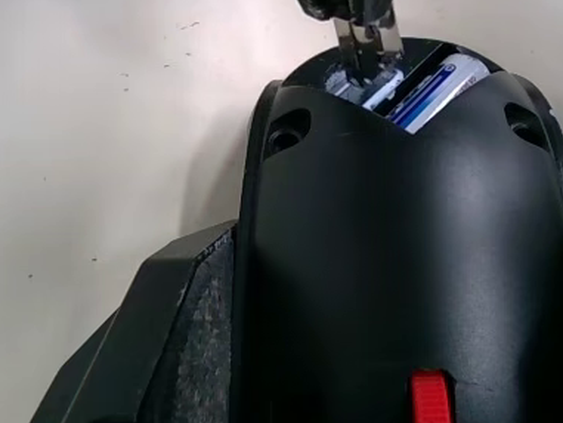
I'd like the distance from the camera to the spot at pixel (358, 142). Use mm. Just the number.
89

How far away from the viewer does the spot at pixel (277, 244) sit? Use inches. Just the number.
3.5

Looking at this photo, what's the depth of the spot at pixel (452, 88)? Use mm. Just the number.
95

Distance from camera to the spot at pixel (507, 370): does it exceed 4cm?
yes

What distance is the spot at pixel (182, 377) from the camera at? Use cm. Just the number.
6.5

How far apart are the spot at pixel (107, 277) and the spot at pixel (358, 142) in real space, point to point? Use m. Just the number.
0.057

